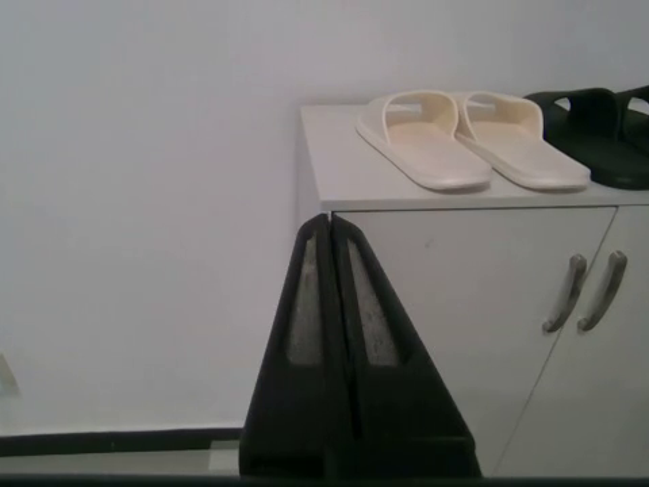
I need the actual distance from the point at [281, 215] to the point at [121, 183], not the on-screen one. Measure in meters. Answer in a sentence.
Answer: It's about 0.213 meters.
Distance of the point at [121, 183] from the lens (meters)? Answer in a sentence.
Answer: It's about 0.551 meters away.
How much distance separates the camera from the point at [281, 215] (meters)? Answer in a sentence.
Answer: It's 0.601 meters away.
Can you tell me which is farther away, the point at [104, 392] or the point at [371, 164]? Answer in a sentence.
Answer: The point at [104, 392] is farther.
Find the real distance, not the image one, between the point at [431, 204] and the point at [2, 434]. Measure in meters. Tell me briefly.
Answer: Estimated: 0.897 meters.
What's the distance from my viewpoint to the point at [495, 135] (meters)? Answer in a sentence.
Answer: The point at [495, 135] sits about 0.401 meters away.
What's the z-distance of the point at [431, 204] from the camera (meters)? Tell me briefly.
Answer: About 0.327 meters.
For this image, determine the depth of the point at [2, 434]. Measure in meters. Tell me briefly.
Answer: Maybe 0.770 meters.
